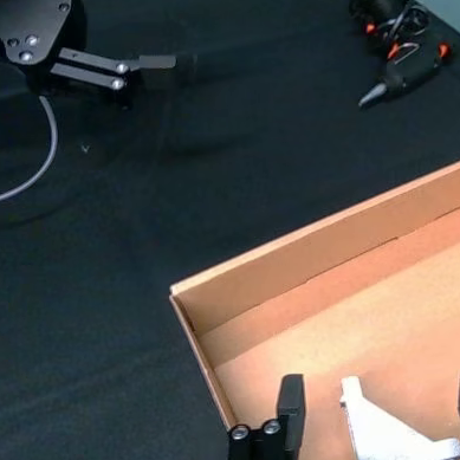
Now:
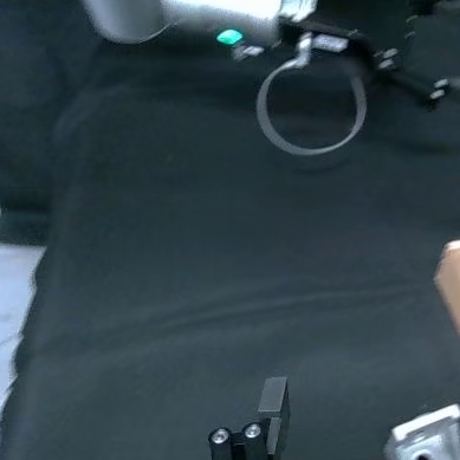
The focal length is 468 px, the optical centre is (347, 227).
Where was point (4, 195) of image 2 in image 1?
out of view
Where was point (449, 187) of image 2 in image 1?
[215, 196]
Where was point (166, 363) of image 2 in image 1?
out of view
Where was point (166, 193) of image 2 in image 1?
out of view
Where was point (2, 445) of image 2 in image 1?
out of view
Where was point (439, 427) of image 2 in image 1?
out of view
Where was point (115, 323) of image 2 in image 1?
out of view
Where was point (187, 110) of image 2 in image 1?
out of view
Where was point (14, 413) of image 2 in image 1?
out of view
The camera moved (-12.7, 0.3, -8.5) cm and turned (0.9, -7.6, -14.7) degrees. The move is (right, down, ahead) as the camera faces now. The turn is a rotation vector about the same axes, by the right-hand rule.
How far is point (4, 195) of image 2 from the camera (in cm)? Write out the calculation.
In image 1: out of view, so can't triangulate
Depth ≈ 115.0 cm
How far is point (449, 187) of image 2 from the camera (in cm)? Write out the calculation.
In image 1: (215, 196)
Lens distortion: small
Without the rotation = (215, 196) rotated by (-0.9, 7.6, 14.7) degrees = (290, 180)
Shift in x = 290 - 449 = -159 px
Pixels from centre = 290 - 347 = -57 px
Depth = (focal length · move right - pixels from centre · move ahead) / shift = (468 · (-12.7) - (-57) · (-8.5)) / (-159) = (-5943.6 - 484.5) / (-159) = -6428.1 / (-159) = 40.4 cm
